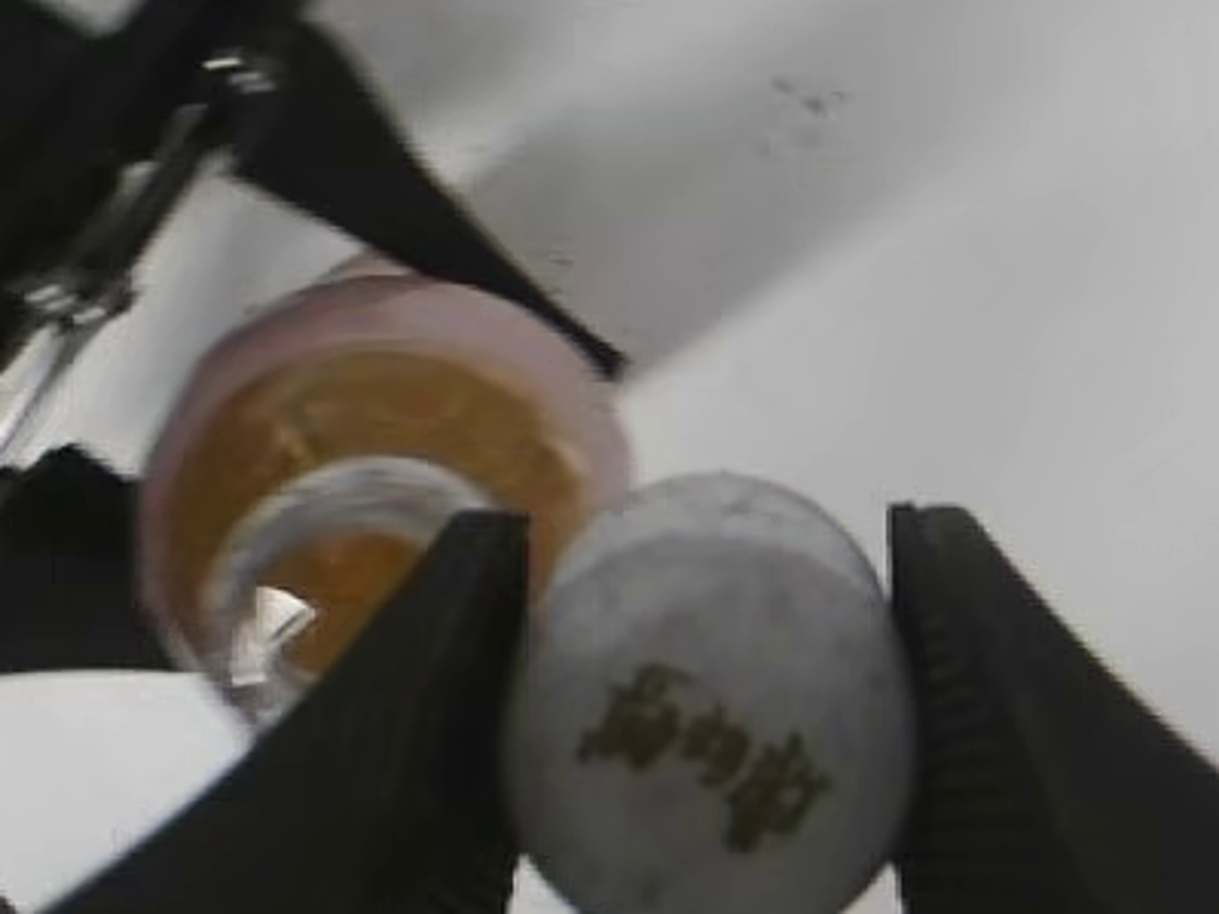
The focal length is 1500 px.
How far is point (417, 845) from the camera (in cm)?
7.9
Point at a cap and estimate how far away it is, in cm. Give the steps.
Position in the image: (707, 710)
Opposite edges: (517, 668), (911, 767)
Span in the image = √((911 − 517)² + (767 − 668)²) = 406 px
True span ≈ 2.8 cm
Distance = focal length × true span ÷ span in the image = 1500 × 2.8 ÷ 406 = 10.3 cm
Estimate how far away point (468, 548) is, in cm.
10.8
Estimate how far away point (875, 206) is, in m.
0.37
